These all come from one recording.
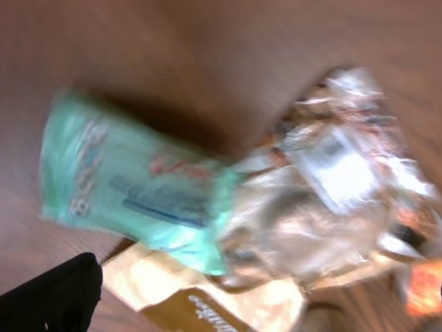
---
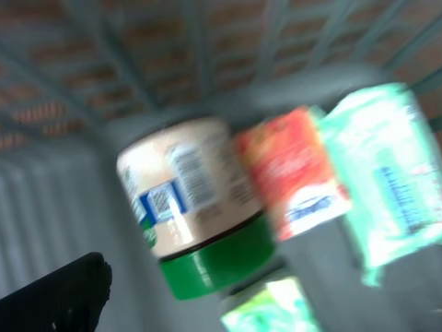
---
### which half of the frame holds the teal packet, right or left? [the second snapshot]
right

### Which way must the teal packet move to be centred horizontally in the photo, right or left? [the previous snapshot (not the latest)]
right

